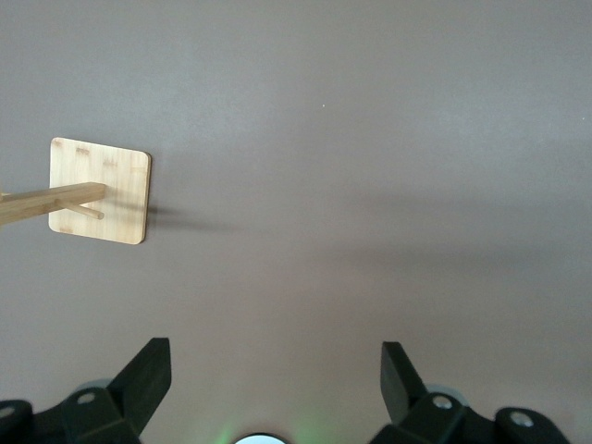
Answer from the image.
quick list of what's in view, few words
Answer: wooden peg stand, two black gripper fingers, plain surface, bright round thing at bottom
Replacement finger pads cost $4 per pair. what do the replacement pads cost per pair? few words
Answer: $4 per pair
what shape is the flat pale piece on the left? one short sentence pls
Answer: It's roughly square with rounded corners.
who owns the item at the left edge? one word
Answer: Unknown
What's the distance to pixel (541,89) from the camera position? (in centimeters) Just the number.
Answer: 58.3
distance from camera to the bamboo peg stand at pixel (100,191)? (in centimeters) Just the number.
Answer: 58.7
